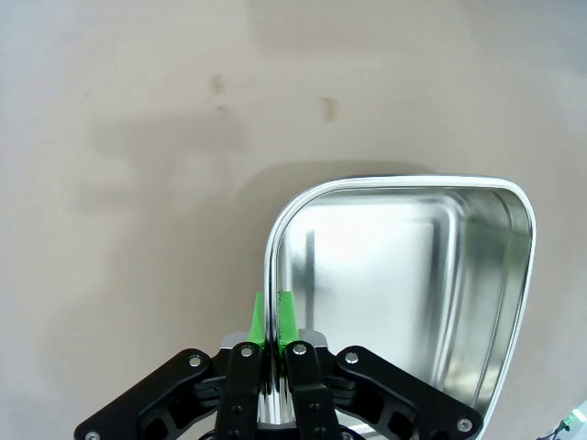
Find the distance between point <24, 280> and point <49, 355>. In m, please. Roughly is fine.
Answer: about 0.05 metres
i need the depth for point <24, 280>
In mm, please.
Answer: about 158 millimetres
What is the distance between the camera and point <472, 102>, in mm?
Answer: about 170 millimetres
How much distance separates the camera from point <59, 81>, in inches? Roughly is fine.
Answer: about 5 inches
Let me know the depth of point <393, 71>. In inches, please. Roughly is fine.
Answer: about 6 inches
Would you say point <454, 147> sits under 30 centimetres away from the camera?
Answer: yes
